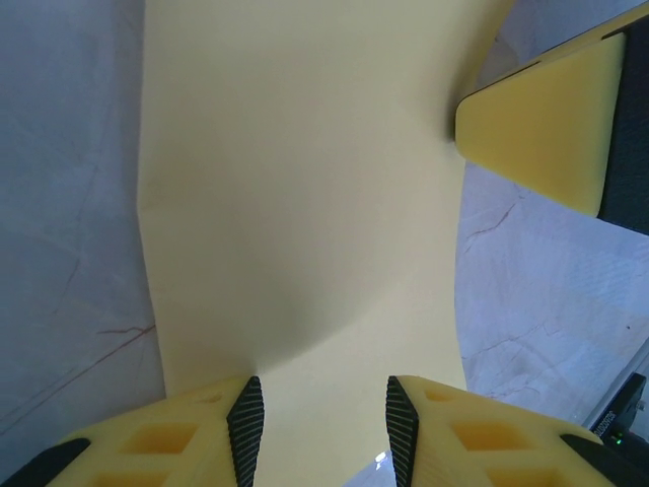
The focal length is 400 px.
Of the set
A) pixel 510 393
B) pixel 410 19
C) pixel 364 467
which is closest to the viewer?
pixel 410 19

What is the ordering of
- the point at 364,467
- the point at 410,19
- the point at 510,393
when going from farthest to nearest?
the point at 510,393
the point at 364,467
the point at 410,19

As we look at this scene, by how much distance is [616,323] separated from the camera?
0.301m

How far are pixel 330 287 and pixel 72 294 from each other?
5.5 cm

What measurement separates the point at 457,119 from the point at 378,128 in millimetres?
26

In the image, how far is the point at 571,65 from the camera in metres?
0.077

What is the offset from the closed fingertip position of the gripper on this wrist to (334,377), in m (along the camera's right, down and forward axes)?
(0.003, 0.002, 0.017)

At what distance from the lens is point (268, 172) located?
79mm

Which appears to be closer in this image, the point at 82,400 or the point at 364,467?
the point at 82,400

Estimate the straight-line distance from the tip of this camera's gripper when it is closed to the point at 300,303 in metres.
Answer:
0.022

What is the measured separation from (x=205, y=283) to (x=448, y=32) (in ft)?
0.280

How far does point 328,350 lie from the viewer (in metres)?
0.105

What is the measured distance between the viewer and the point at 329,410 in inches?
4.44

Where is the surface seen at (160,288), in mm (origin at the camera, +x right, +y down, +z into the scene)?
(-29, 8, 72)

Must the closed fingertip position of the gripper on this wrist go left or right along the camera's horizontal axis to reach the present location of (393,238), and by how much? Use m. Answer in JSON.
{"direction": "right", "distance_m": 0.020}

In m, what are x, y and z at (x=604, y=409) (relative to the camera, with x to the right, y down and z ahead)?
(0.267, 0.154, 0.368)

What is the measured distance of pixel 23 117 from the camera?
0.054 meters

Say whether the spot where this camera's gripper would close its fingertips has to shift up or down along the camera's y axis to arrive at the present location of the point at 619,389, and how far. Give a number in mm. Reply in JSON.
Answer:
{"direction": "down", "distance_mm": 106}

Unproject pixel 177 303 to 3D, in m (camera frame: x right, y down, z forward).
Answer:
(-0.027, 0.011, 0.075)

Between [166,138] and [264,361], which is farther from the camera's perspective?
[264,361]

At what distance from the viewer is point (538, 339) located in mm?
205

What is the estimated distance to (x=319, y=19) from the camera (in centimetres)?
7.7

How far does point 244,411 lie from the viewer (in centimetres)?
7.6

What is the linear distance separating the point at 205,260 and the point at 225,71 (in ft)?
0.112

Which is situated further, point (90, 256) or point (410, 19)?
point (410, 19)

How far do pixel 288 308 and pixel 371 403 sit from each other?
5.3 centimetres
